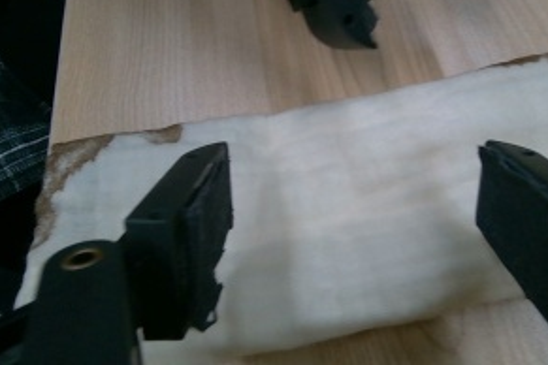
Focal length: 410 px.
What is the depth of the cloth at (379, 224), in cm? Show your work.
Physical span ≈ 7.3 cm
Edges: (356, 100), (397, 322)
Apparent span = √((397 - 356)² + (322 - 100)²) = 226 px
Depth = focal length · physical span / apparent span = 410 · 7.3 / 226 = 13.2 cm
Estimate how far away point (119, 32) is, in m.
0.171
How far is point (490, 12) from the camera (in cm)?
16.3
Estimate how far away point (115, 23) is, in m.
0.174
